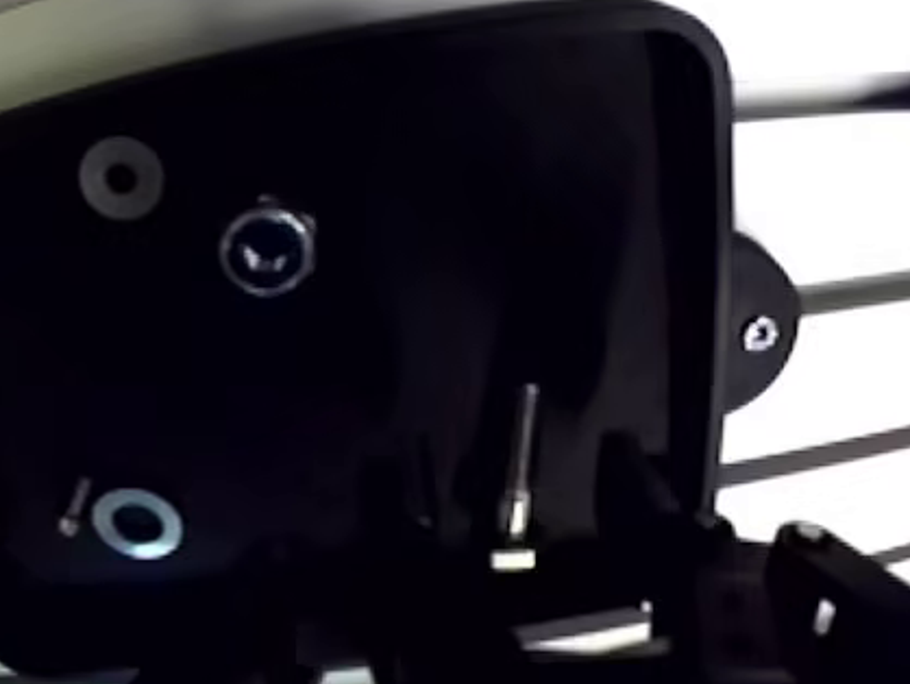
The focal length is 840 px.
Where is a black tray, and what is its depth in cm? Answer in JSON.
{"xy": [388, 210], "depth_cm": 16.0}
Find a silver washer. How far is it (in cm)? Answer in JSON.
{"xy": [138, 521], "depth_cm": 20.1}
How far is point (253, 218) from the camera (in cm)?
15.2
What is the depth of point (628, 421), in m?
0.185
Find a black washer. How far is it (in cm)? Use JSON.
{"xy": [118, 179], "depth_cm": 15.7}
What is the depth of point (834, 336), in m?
0.184
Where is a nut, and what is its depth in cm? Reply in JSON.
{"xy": [266, 249], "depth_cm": 15.9}
